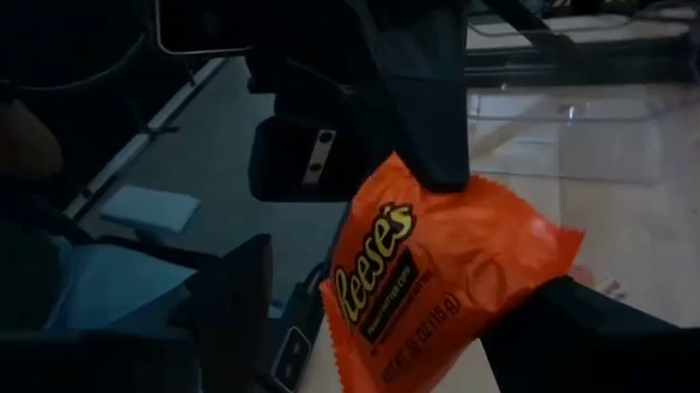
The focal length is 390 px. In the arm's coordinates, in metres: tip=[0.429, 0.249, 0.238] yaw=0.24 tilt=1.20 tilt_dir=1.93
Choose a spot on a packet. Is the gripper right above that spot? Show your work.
Packet: at (438, 277)
Where the gripper would land: (358, 247)
Error right in the picture ≈ 0.019 m
Error up in the picture ≈ -0.022 m
Picture right, in the arm's axes = (cos(yaw), sin(yaw)) = (cos(0.24), sin(0.24)) = (0.971, 0.238)
Picture up, in the arm's axes = (-sin(yaw), cos(yaw)) = (-0.238, 0.971)
Move = error right * picture right + error up * picture up = 0.019 * (0.971, 0.238) + (-0.022) * (-0.238, 0.971) = (0.024, -0.017) m
Goal = tip + move = (0.429, 0.249) + (0.024, -0.017) = (0.453, 0.232) m
Length of the move = sqrt(0.024^2 + (-0.017)^2) = 0.029 m
Lined up (within 0.02 m)? 0.029 >= 0.02, so no
